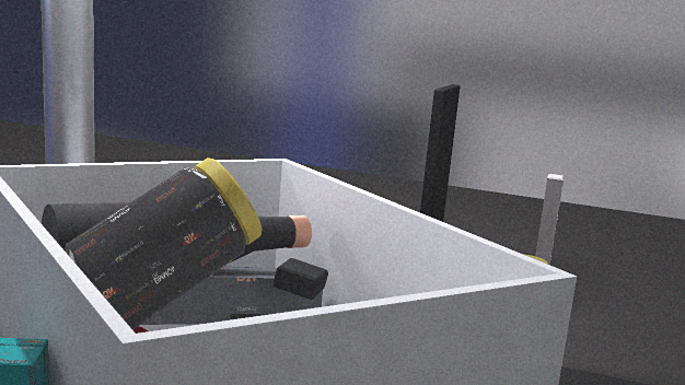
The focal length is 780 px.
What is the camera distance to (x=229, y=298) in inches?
25.69

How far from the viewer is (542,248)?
2414 mm

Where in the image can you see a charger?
(300,278)

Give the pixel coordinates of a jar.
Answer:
(166, 241)

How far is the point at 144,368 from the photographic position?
35.8cm

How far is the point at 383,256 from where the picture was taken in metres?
0.679

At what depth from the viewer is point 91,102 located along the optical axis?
851mm

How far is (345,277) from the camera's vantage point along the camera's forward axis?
732 mm

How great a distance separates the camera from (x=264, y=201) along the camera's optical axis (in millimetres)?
825

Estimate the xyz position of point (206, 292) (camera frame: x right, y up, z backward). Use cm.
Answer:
(-11.2, -8.2, -64.1)

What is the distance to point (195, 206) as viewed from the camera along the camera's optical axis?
0.552 metres
